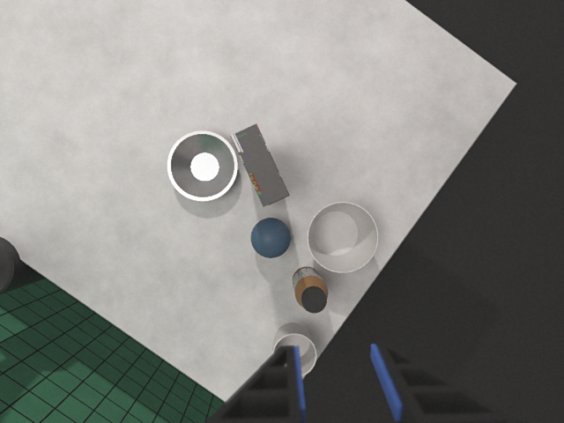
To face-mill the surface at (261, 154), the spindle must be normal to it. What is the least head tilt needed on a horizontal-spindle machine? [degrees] approx. 90 degrees
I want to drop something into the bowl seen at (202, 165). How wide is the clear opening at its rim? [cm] approx. 8.9 cm
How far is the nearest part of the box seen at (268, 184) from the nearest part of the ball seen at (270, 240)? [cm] approx. 1.9 cm
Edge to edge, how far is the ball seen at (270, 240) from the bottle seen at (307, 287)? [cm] approx. 3.5 cm
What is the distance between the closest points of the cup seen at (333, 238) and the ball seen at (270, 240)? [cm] approx. 2.5 cm
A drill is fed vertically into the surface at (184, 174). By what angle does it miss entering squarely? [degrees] approx. 39 degrees
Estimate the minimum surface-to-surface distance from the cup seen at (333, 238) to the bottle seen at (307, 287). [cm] approx. 1.4 cm
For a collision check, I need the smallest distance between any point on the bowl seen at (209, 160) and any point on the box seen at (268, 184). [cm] approx. 1.2 cm
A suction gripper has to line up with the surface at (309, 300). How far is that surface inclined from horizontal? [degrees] approx. 0 degrees
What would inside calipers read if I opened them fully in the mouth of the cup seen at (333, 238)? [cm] approx. 9.2 cm
